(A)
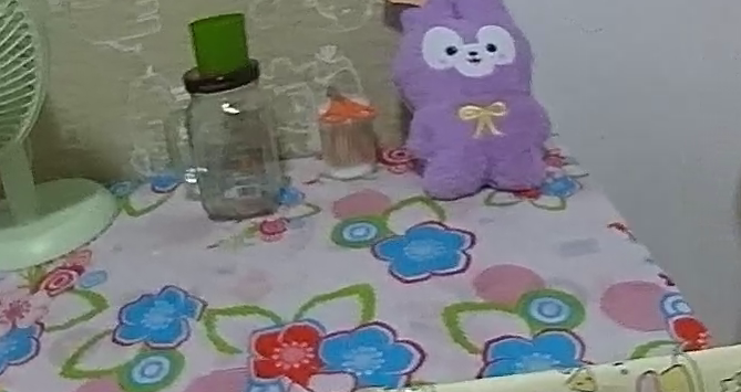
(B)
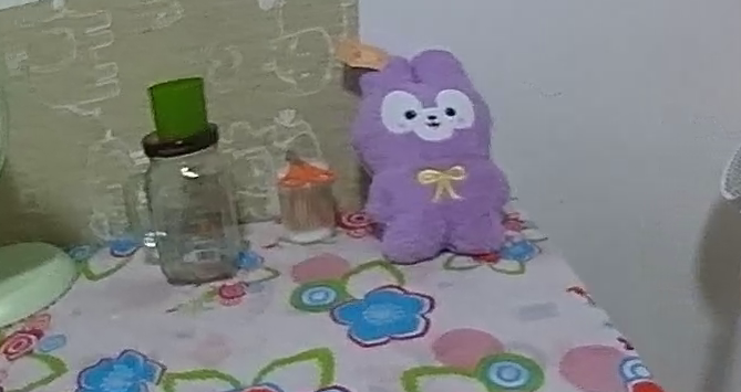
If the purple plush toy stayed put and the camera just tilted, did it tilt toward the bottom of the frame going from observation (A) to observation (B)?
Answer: no
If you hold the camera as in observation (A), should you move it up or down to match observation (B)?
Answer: up
